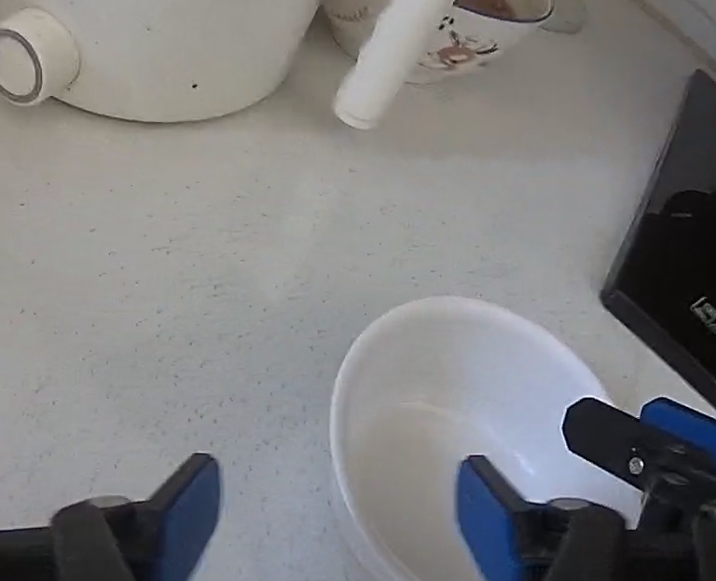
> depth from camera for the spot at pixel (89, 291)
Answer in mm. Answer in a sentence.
Along the camera's viewing axis, the spot at pixel (89, 291) is 244 mm out.
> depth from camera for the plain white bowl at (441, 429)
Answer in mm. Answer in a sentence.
Along the camera's viewing axis, the plain white bowl at (441, 429) is 263 mm out.
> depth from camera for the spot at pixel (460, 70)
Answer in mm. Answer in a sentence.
Along the camera's viewing axis, the spot at pixel (460, 70) is 382 mm out.
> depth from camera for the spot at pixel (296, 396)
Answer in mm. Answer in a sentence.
Along the camera's viewing axis, the spot at pixel (296, 396) is 254 mm out.
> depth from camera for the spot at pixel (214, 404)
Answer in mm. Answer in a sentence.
Along the camera's viewing axis, the spot at pixel (214, 404) is 238 mm out.
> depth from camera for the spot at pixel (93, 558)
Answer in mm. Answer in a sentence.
Along the camera's viewing axis, the spot at pixel (93, 558) is 80 mm out.
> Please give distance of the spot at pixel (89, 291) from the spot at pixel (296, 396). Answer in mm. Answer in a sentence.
The 3D distance between the spot at pixel (89, 291) and the spot at pixel (296, 396) comes to 85 mm.
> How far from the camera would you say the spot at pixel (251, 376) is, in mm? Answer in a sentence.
The camera depth at the spot at pixel (251, 376) is 250 mm.
